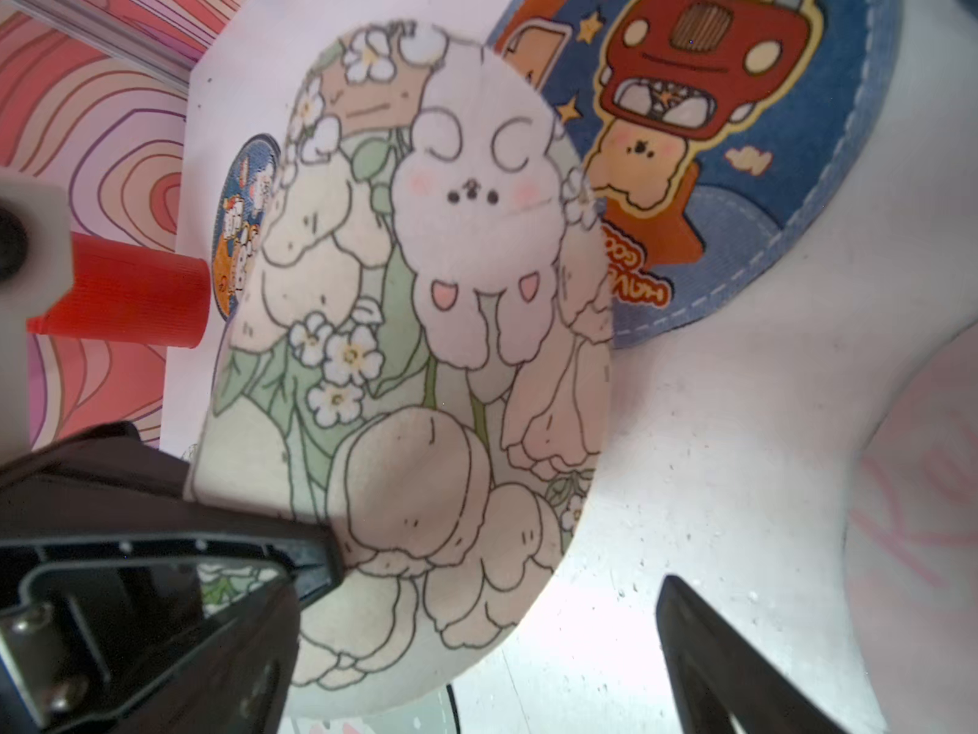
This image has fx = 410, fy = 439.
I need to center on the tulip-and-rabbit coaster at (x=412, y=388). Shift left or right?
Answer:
Left.
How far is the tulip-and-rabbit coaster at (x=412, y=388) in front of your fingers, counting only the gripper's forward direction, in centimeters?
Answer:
3.8 centimeters.
